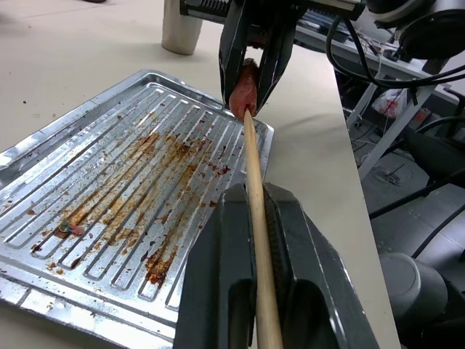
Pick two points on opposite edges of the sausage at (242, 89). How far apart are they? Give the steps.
True size ≈ 1.4 cm
Edge pixels: (234, 88), (257, 91)
Apparent size = √((257 - 234)² + (91 - 88)²) = 23 px
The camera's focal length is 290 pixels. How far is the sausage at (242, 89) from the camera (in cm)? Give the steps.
Depth = focal length · true size / apparent size = 290 · 1.4 / 23 = 17.7 cm
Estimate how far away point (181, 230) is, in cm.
16.5
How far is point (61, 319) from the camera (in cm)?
10.7
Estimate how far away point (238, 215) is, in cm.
7.3
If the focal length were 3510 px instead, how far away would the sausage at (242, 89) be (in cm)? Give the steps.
Depth = focal length · true size / apparent size = 3510 · 1.4 / 23 = 213.7 cm
